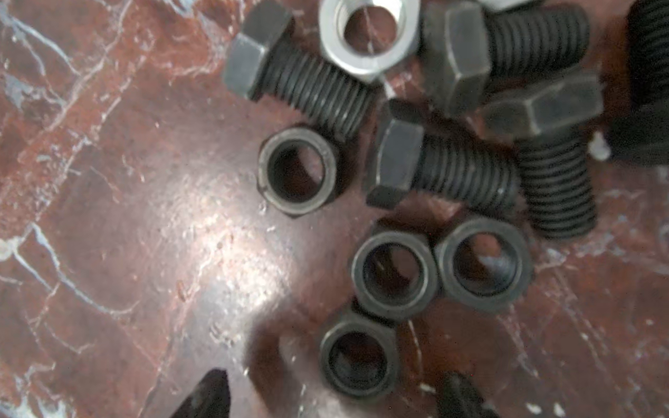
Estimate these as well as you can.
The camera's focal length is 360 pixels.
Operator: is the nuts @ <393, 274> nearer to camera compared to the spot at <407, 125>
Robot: No
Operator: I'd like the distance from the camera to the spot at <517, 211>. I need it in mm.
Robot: Looks like 93 mm.
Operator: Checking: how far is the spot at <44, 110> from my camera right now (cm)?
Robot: It's about 11.2 cm away.
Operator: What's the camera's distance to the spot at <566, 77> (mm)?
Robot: Estimated at 68 mm.
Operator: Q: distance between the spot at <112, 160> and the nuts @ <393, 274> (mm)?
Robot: My estimate is 92 mm.
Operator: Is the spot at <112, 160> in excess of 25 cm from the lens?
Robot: No
